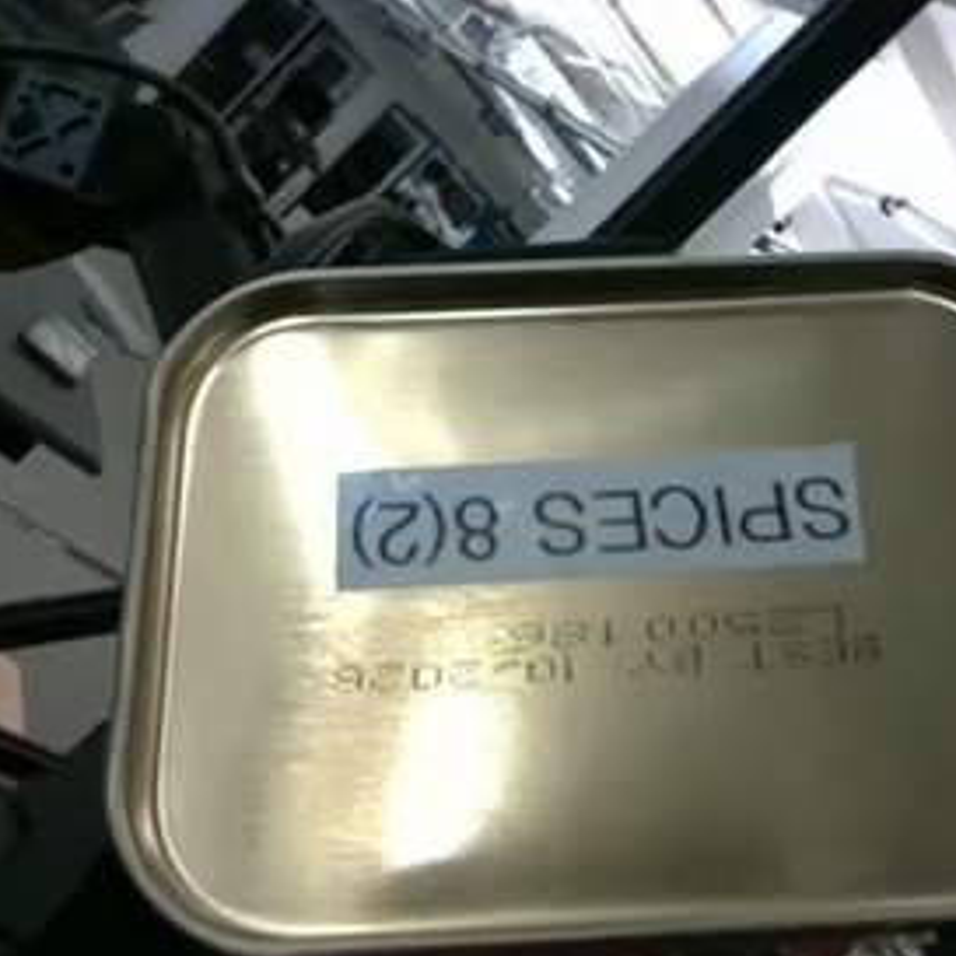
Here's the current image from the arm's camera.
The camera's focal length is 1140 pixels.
d(the white sticker at [740, 509], the tin at [639, 632]): 11 mm.
the white sticker at [740, 509] real-world length: 33 mm.
the tin at [639, 632] camera range: 69 mm.
